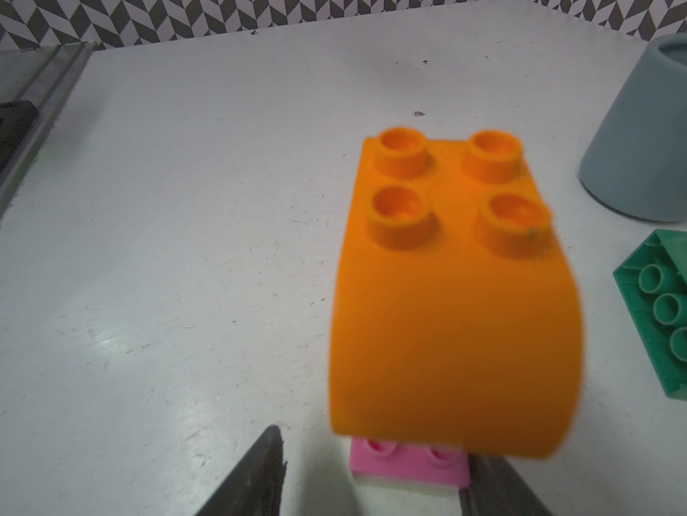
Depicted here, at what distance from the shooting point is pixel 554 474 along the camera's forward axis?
99 millimetres

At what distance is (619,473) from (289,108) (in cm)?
31.4

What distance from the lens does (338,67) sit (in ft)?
1.130

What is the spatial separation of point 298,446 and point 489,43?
1.589 feet

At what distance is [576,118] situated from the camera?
0.261 m

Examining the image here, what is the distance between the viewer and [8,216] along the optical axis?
19.6cm

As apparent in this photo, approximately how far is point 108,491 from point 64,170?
0.751 ft

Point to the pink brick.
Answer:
[407, 465]

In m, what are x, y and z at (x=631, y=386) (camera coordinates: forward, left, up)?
(0.117, -0.121, -0.050)

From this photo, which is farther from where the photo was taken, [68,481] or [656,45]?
[656,45]

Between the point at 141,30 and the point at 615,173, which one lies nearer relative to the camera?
the point at 615,173

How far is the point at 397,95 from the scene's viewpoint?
296mm

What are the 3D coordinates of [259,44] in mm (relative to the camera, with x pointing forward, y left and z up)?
(402, 112, 269)

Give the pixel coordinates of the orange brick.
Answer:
[452, 312]

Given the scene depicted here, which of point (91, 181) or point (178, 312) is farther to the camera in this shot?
point (91, 181)

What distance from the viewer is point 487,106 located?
0.277 m

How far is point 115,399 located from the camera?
12.1 centimetres

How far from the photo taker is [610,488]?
96mm

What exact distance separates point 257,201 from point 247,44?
319 mm
